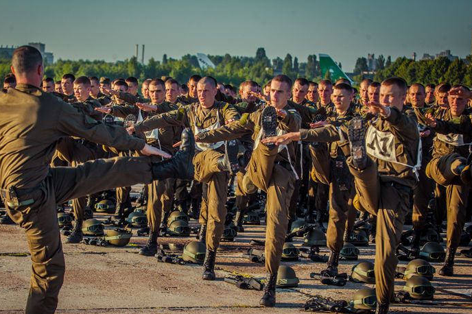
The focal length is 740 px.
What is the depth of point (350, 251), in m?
11.258
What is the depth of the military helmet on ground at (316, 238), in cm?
1176.6
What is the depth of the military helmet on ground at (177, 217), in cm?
1312.5
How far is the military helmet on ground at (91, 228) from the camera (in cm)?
1219.5
